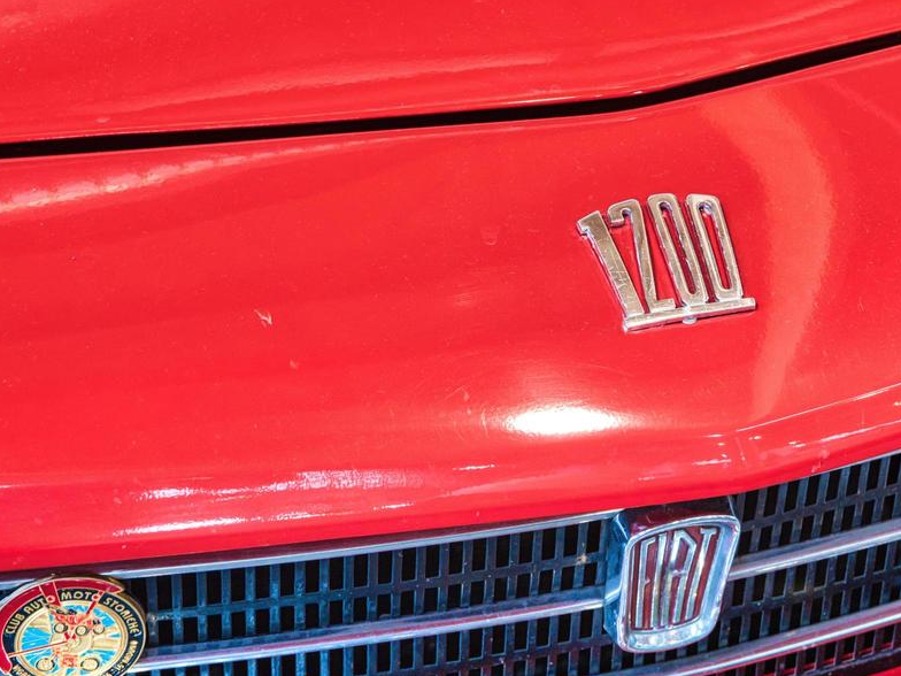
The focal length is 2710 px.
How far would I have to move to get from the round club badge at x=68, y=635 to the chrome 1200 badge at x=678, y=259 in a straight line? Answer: 1.2 ft.
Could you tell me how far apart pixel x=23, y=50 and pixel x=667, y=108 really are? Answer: 1.1 ft.
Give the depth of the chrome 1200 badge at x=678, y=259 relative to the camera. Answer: 4.5 ft.
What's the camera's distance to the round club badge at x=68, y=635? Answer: 4.3 ft.
